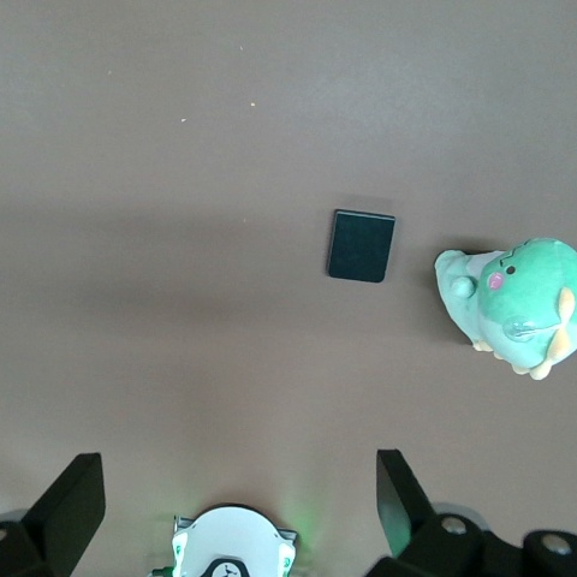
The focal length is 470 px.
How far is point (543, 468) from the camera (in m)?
0.655
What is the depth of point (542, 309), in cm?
40.8
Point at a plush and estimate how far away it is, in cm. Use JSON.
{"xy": [519, 303], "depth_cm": 41.8}
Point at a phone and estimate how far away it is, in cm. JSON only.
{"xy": [361, 245], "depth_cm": 57.1}
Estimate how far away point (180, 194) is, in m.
0.569
